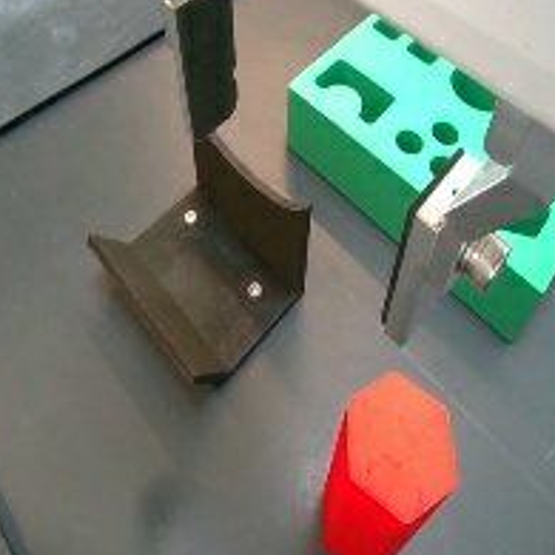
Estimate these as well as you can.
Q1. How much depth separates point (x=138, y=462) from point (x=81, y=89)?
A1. 165 mm.

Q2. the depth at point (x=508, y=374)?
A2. 317 mm.

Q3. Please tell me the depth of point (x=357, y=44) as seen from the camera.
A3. 407 mm.

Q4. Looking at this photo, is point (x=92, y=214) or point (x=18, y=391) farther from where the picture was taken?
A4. Point (x=92, y=214).

